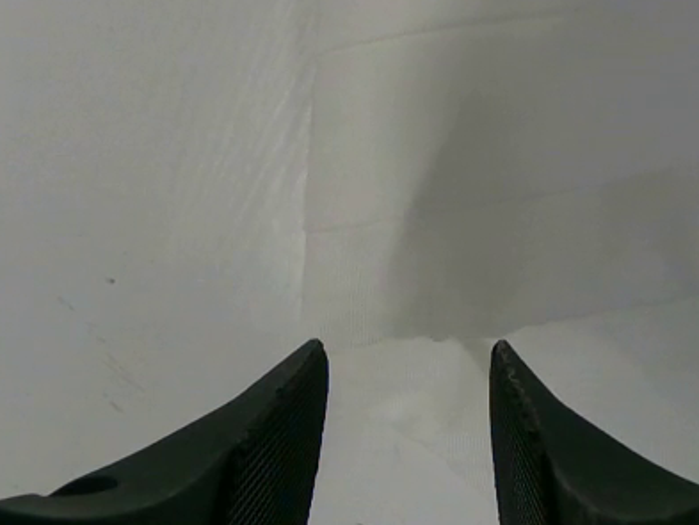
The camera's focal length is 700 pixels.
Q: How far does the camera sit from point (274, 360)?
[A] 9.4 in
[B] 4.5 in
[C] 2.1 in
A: A
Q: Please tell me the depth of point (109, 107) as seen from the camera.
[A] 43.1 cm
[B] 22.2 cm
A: B
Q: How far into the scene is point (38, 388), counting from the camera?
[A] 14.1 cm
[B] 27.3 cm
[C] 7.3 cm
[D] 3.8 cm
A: B
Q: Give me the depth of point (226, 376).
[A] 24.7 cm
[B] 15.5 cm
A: A
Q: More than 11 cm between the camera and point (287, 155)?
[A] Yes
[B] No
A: A
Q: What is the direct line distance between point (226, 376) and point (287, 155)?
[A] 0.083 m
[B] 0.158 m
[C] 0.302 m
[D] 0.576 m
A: A
